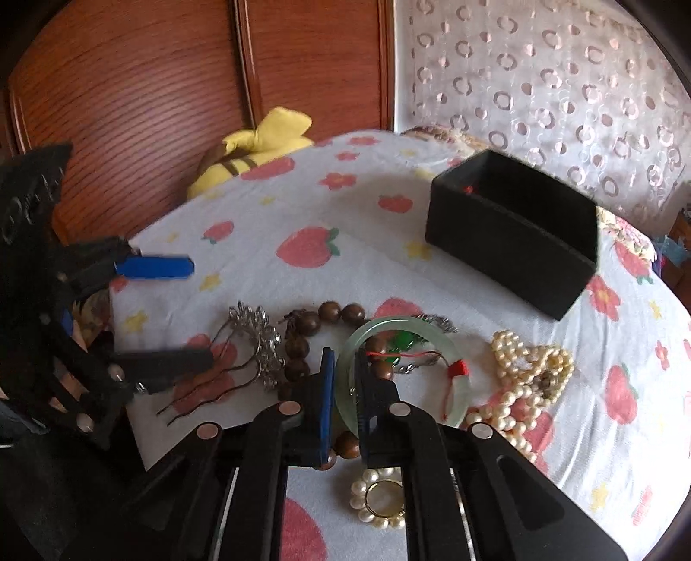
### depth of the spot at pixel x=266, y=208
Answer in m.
0.255 m

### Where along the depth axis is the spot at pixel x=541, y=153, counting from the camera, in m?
1.317 m

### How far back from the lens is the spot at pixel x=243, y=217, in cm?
24.7 cm

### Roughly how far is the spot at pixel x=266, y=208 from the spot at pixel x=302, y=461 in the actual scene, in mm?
242 mm

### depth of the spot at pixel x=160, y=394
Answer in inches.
5.1 in

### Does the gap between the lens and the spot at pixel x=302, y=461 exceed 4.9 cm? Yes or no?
yes

